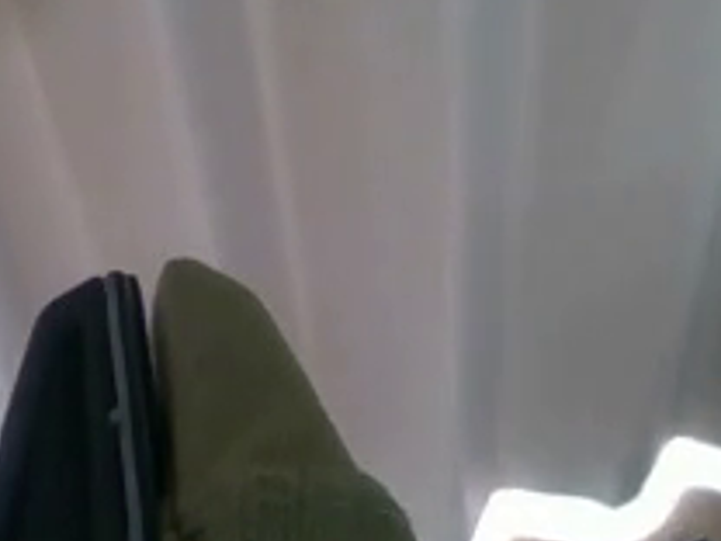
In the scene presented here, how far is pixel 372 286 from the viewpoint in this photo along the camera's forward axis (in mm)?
886

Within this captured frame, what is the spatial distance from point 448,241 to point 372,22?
0.18m

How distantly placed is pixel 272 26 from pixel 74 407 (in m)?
0.64

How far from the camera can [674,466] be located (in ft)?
4.01

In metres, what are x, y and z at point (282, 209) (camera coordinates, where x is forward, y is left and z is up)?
(0.822, 0.058, 0.044)

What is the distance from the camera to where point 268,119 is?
770 millimetres

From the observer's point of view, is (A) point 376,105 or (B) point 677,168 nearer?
(A) point 376,105

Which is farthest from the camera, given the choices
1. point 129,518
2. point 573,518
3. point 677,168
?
point 573,518

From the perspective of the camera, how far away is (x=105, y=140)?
2.361 feet

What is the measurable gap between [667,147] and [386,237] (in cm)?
21.6

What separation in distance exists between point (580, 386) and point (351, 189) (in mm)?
357

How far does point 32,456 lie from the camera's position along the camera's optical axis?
0.320ft

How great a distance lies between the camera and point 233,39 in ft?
2.35

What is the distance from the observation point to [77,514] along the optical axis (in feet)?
0.30

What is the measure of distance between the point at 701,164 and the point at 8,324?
52.4 cm

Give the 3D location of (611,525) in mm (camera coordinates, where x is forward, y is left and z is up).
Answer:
(1235, -243, -257)

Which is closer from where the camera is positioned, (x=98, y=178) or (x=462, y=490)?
(x=98, y=178)

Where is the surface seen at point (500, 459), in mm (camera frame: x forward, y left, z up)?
(1130, -125, -177)

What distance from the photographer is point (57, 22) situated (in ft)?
2.16

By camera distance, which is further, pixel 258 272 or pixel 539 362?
pixel 539 362

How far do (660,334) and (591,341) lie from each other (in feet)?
0.20

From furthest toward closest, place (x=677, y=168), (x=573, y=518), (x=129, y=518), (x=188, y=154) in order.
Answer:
(x=573, y=518) → (x=677, y=168) → (x=188, y=154) → (x=129, y=518)

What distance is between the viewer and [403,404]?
982mm
